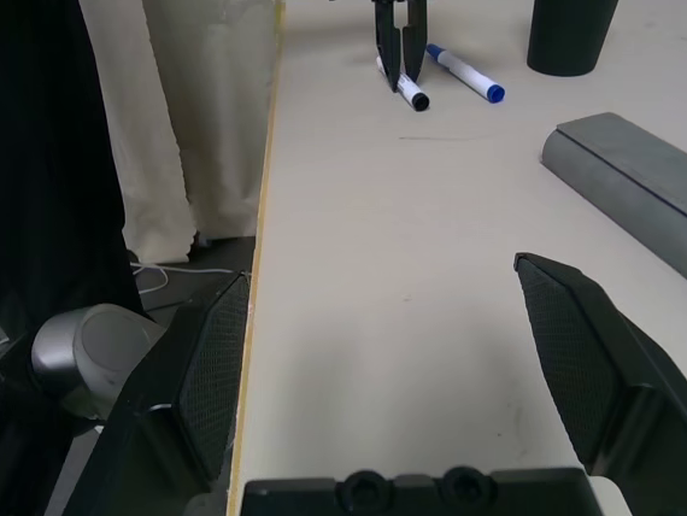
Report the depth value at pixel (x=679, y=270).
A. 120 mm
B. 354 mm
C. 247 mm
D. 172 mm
C
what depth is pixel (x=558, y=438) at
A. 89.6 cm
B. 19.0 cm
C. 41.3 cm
B
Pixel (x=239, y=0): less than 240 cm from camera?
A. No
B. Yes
B
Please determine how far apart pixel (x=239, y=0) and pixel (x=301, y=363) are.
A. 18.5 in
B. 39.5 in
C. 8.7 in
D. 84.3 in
B
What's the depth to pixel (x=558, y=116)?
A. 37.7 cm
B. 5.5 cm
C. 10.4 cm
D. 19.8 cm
A
